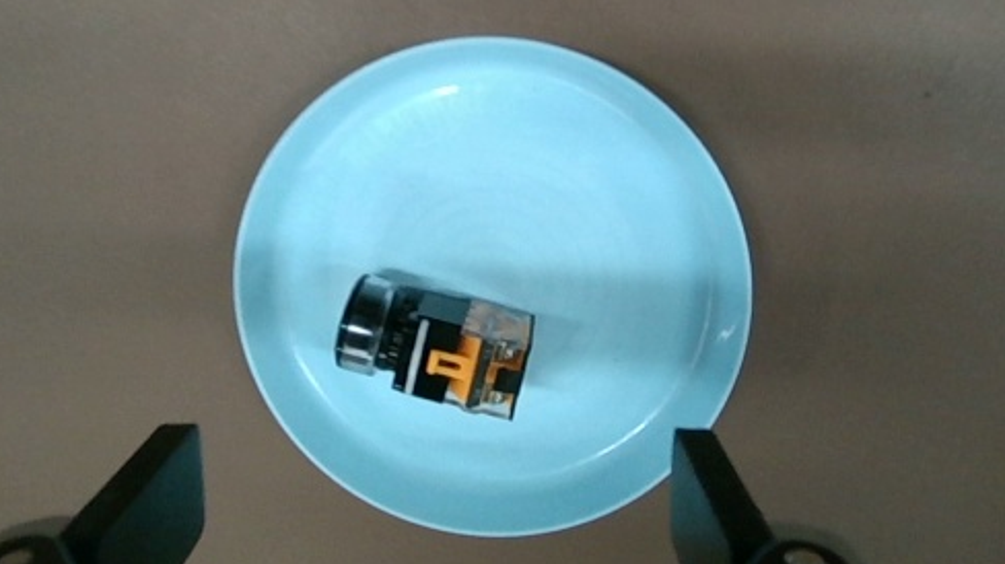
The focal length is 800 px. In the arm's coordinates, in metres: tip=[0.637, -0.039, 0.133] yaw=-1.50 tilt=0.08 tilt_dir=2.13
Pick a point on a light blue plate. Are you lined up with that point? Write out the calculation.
Light blue plate: pixel (491, 287)
Spot straight below the gripper: (484, 290)
Gap right in the image ≈ 0.003 m
Gap up in the image ≈ 0.001 m
Image right, in the arm's axes = (cos(yaw), sin(yaw)) = (cos(-1.50), sin(-1.50)) = (0.071, -0.997)
Image up, in the arm's axes = (-sin(yaw), cos(yaw)) = (0.997, 0.071)
Move = gap right × image right + gap up × image up = 0.003 × (0.071, -0.997) + 0.001 × (0.997, 0.071) = (0.001, -0.003) m
New position = tip + move = (0.637, -0.039) + (0.001, -0.003) = (0.638, -0.042) m
Length of the move = √(0.001² + (-0.003)²) = 0.003 m
Lined up (within 0.02 m)? 0.003 < 0.02, so yes
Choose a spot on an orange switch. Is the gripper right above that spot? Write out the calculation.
Orange switch: pixel (441, 361)
Spot straight below the gripper: (484, 290)
Gap right in the image ≈ -0.012 m
Gap up in the image ≈ -0.016 m
Image right, in the arm's axes = (cos(yaw), sin(yaw)) = (cos(-1.50), sin(-1.50)) = (0.071, -0.997)
Image up, in the arm's axes = (-sin(yaw), cos(yaw)) = (0.997, 0.071)
Move = gap right × image right + gap up × image up = -0.012 × (0.071, -0.997) + (-0.016) × (0.997, 0.071) = (-0.017, 0.011) m
New position = tip + move = (0.637, -0.039) + (-0.017, 0.011) = (0.620, -0.028) m
Length of the move = √((-0.017)² + 0.011²) = 0.02025 m
Lined up (within 0.02 m)? 0.02025 ≥ 0.02, so no
